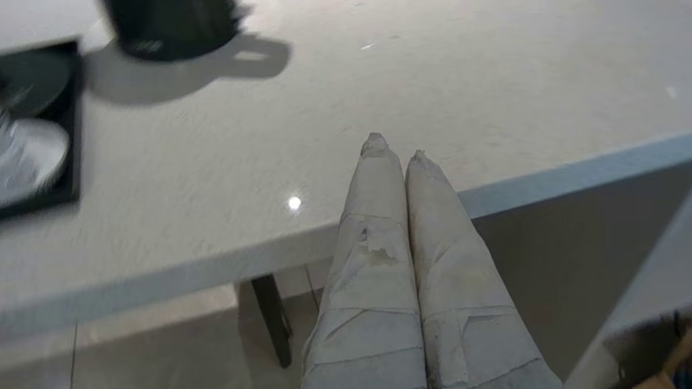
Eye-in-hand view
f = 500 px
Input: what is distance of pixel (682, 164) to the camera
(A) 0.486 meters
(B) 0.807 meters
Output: A
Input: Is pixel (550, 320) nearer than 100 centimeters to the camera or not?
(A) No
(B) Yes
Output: B
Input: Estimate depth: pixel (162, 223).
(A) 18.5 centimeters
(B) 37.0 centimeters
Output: B
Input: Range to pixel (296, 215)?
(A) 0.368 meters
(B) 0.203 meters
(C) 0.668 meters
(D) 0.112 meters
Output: A
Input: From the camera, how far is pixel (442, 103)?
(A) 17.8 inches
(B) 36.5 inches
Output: A
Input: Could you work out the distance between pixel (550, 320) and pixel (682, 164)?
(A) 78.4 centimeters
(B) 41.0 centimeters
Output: B
